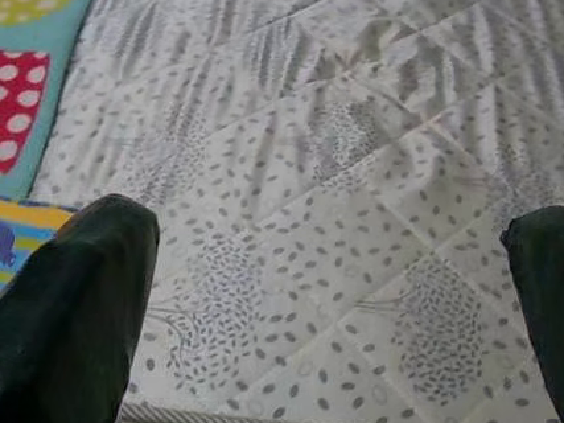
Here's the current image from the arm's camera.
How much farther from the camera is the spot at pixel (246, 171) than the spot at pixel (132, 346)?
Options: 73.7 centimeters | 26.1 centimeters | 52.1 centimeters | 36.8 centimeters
36.8 centimeters
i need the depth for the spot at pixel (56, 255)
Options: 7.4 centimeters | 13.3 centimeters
7.4 centimeters
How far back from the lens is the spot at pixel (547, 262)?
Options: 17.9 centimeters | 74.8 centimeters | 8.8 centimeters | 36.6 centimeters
8.8 centimeters
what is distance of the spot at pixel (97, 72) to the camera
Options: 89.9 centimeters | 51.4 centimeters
51.4 centimeters
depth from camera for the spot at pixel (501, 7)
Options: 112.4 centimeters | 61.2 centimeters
61.2 centimeters
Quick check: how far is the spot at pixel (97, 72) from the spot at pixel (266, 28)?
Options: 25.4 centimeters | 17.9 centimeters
17.9 centimeters
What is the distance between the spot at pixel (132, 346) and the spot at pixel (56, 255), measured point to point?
2.3 centimeters.
